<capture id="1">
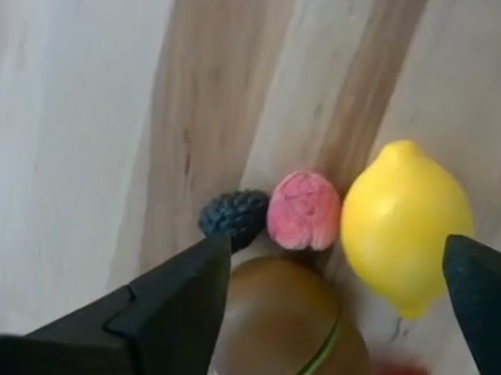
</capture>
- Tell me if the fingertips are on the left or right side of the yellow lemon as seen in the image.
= left
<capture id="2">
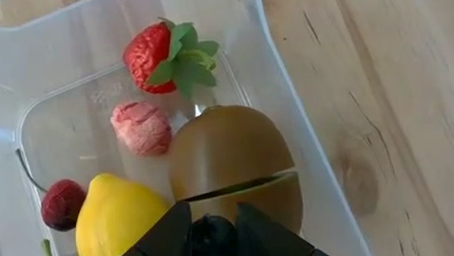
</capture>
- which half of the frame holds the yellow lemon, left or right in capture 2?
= left
